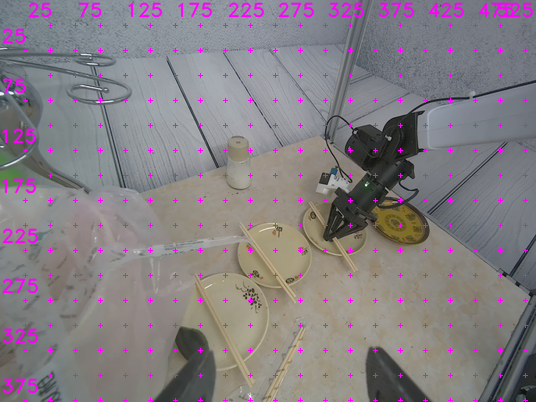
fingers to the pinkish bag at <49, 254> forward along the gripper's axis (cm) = 8
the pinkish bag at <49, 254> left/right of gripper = left
